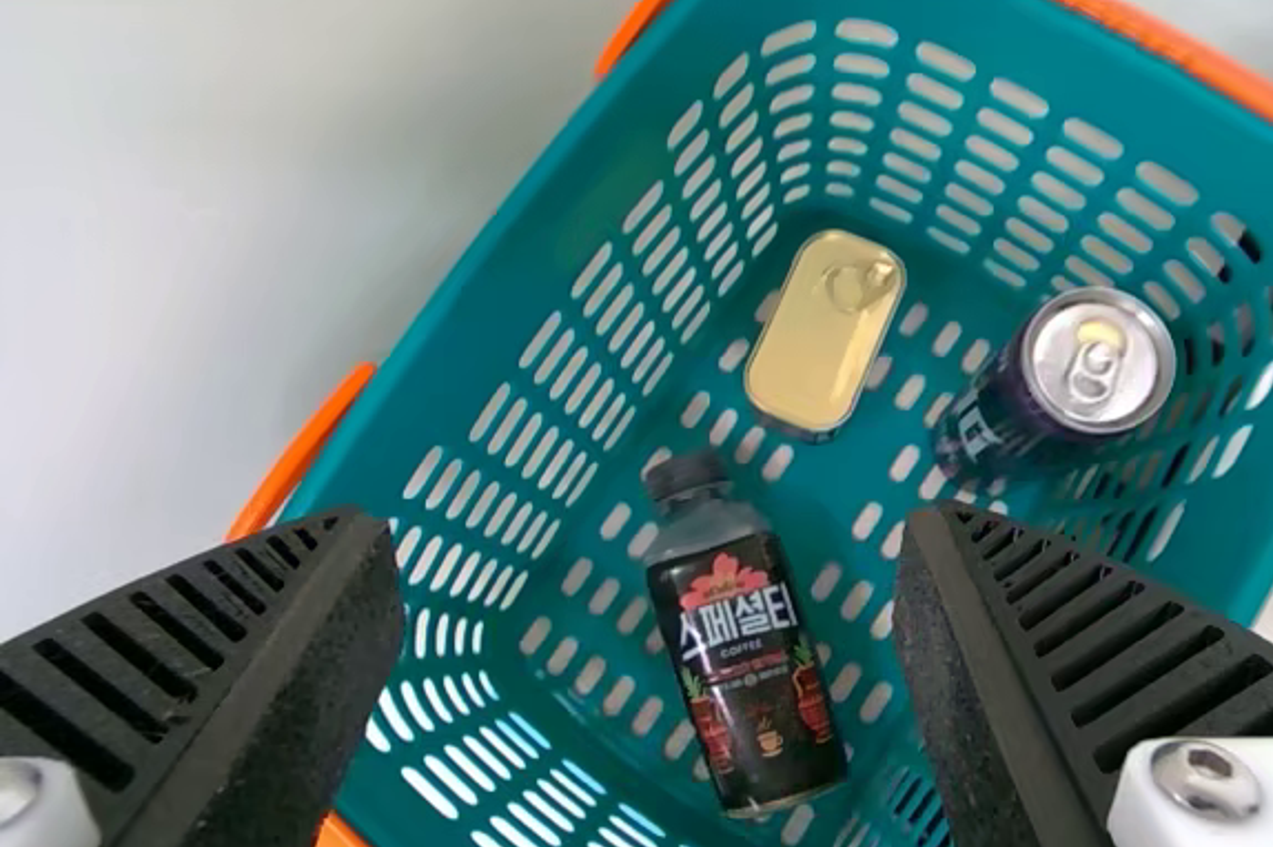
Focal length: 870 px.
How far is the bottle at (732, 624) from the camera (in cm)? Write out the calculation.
True size ≈ 16.2 cm
Edge pixels: (680, 457), (789, 806)
Apparent size = sqrt((789 - 680)^2 + (806 - 457)^2) = 366 px
Distance = focal length * true size / apparent size = 870 * 16.2 / 366 = 38.5 cm
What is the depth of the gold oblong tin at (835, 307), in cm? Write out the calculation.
True size ≈ 10.4 cm
Edge pixels: (783, 426), (866, 239)
Apparent size = sqrt((866 - 783)^2 + (426 - 239)^2) = 205 px
Distance = focal length * true size / apparent size = 870 * 10.4 / 205 = 44.1 cm
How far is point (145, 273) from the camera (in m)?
0.405
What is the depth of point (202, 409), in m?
0.397
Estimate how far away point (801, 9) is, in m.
0.347
